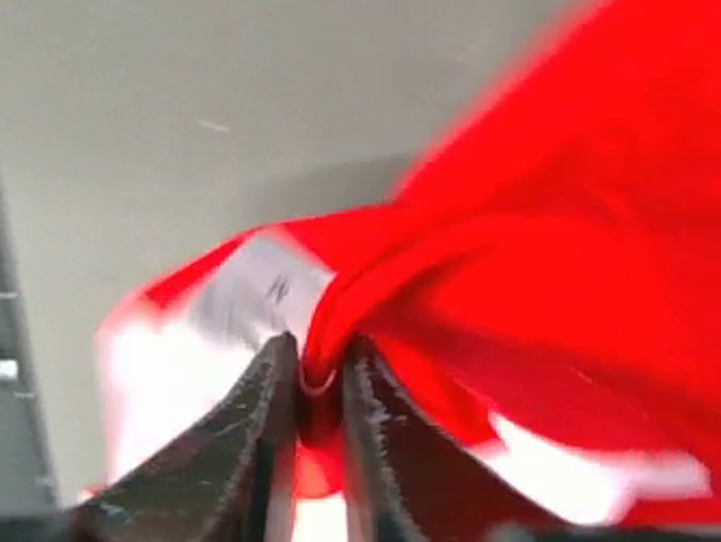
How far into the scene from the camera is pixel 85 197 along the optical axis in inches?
10.45

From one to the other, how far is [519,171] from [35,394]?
20.7 cm

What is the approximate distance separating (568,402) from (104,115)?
6.30 inches

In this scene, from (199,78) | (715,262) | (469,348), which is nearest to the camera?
(715,262)

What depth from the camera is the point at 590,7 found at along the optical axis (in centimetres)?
17.3

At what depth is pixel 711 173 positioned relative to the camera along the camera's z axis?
16.1 centimetres

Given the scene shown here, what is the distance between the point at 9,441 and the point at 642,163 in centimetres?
25.4

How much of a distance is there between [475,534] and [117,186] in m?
0.208

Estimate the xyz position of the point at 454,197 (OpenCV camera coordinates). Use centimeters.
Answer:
(2.0, -1.6, 18.2)

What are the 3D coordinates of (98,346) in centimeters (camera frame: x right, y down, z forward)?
(-8.6, 2.5, 27.7)

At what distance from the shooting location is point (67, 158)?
0.870 feet

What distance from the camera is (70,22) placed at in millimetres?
250

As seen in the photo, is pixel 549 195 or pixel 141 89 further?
pixel 141 89

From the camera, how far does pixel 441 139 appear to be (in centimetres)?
19.8

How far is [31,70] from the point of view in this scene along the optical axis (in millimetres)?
264

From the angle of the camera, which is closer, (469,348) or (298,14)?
(469,348)

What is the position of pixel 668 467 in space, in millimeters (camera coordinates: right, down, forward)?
(61, 39, 172)

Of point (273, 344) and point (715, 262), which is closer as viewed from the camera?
point (273, 344)

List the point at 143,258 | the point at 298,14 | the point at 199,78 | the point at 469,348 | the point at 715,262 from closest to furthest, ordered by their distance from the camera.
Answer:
the point at 715,262 → the point at 469,348 → the point at 298,14 → the point at 199,78 → the point at 143,258

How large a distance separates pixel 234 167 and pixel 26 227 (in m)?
0.095

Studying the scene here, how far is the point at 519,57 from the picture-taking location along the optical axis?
0.603 feet

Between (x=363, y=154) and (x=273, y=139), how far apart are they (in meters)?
0.028

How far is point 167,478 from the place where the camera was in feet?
0.280
